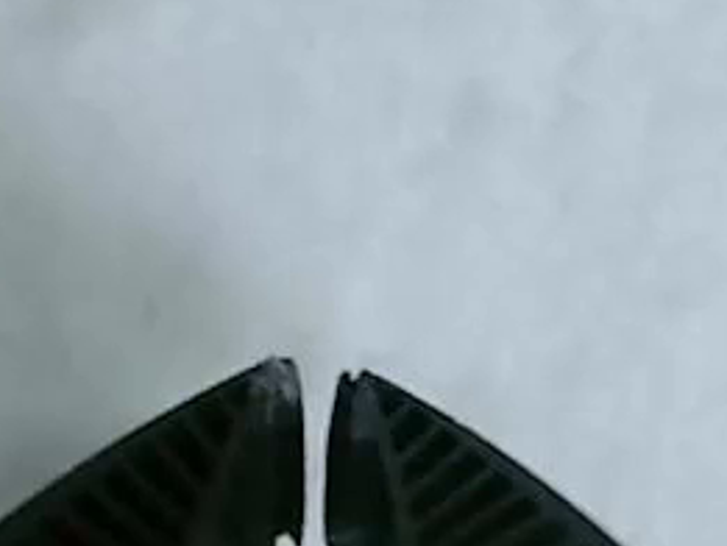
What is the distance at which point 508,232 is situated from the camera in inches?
7.01

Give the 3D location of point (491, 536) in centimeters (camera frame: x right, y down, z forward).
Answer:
(1.1, 2.2, 10.5)

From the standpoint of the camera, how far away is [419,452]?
0.386 feet

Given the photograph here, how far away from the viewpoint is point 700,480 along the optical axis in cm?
18.8

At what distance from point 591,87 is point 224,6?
5.4 centimetres

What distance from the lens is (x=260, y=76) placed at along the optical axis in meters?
0.167

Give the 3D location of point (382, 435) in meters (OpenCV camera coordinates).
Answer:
(0.002, 0.015, 0.120)

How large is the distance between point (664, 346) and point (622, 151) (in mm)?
29

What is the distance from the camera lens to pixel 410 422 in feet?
0.406

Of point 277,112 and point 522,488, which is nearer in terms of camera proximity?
point 522,488

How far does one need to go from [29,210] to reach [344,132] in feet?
0.141

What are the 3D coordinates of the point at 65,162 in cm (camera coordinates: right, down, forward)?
(-3.8, -1.4, 16.1)

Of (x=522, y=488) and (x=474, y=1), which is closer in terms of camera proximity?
(x=522, y=488)

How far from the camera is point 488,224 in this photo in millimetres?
177

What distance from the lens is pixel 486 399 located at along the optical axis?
0.585ft

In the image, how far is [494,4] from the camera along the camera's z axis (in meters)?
0.176

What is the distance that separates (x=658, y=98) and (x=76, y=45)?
0.084 meters

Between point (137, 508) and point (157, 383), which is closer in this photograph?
point (137, 508)

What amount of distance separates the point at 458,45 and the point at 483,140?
0.045 feet

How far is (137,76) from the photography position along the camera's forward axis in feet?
0.535

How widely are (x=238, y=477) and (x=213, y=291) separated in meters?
0.053
